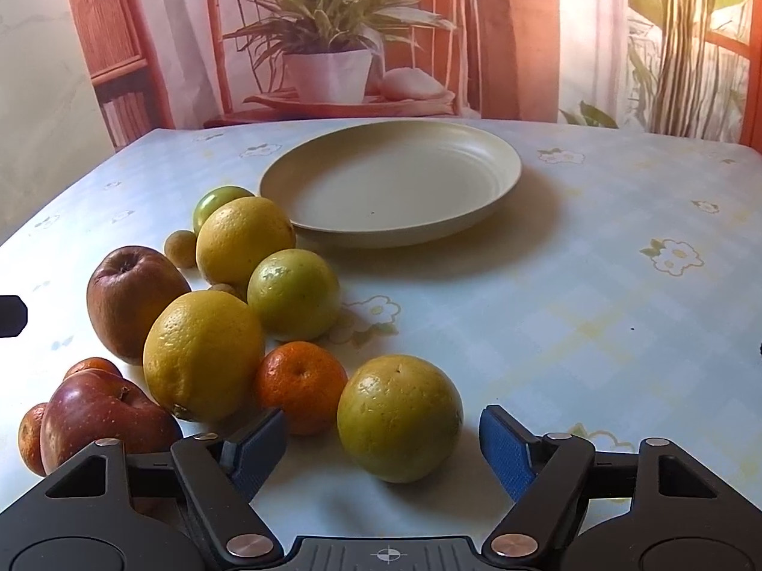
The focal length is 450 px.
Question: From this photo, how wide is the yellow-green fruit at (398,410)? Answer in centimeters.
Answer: I'd estimate 4.5 centimeters.

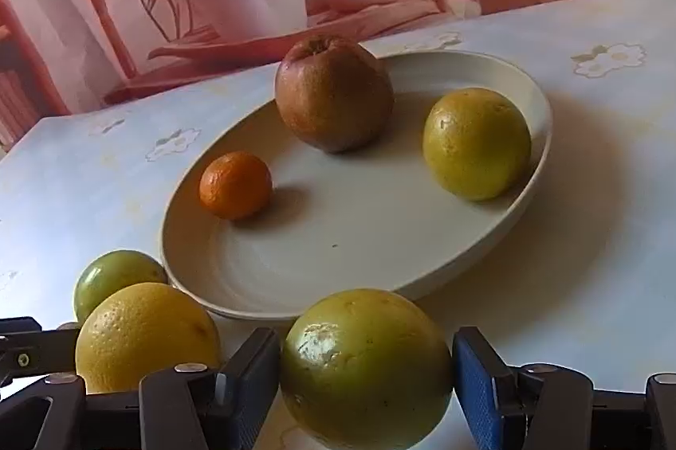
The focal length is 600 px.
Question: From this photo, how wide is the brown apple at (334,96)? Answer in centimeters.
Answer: I'd estimate 6.4 centimeters.

